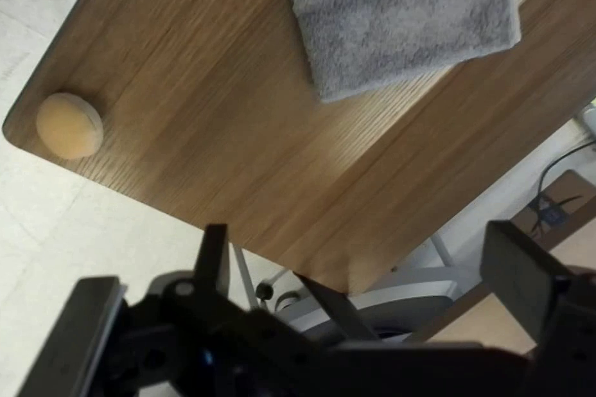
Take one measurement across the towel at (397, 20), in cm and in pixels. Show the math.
Real size ≈ 16.3 cm
Edge pixels: (300, 30), (517, 10)
Size in the image = √((517 - 300)² + (30 - 10)²) = 218 px
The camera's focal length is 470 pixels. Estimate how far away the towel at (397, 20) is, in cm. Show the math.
Distance from the camera = focal length · real size / size in the image = 470 · 16.3 / 218 = 35.1 cm
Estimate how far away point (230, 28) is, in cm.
36.1
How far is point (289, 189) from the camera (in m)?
0.474
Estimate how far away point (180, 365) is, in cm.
11.0
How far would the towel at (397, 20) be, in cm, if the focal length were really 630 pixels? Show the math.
Distance from the camera = focal length · real size / size in the image = 630 · 16.3 / 218 = 47.1 cm
